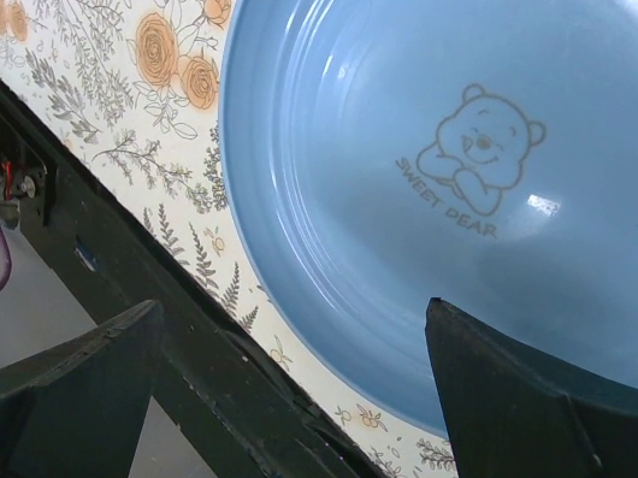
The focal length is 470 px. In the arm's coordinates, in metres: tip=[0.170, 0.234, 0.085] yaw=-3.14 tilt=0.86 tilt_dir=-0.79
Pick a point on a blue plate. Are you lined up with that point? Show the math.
Blue plate: pixel (455, 129)
Where the gripper would land if it went straight down: (382, 266)
Error right in the image ≈ 0.025 m
Error up in the image ≈ 0.054 m
Image right, in the arm's axes = (cos(yaw), sin(yaw)) = (cos(-3.14), sin(-3.14)) = (-1.000, -0.002)
Image up, in the arm's axes = (-sin(yaw), cos(yaw)) = (0.002, -1.000)
Move = error right · image right + error up · image up = 0.025 · (-1.000, -0.002) + 0.054 · (0.002, -1.000) = (-0.025, -0.054) m
Goal = tip + move = (0.170, 0.234) + (-0.025, -0.054) = (0.145, 0.180) m
Distance to move = √((-0.025)² + (-0.054)²) = 0.060 m
Lined up (within 0.02 m)? 0.060 ≥ 0.02, so no
